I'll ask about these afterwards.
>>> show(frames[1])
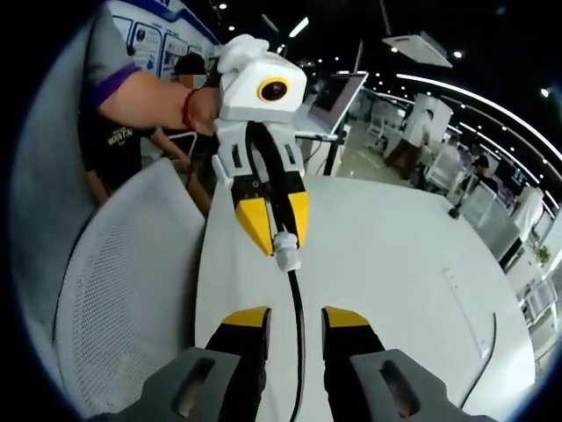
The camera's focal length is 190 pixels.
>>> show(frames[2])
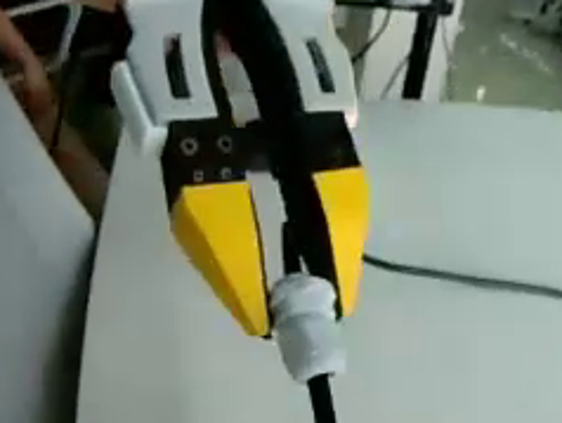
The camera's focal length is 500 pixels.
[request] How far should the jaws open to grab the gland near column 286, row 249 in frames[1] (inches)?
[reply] 0.7 in
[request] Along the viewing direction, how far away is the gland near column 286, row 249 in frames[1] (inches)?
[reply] 5.2 in
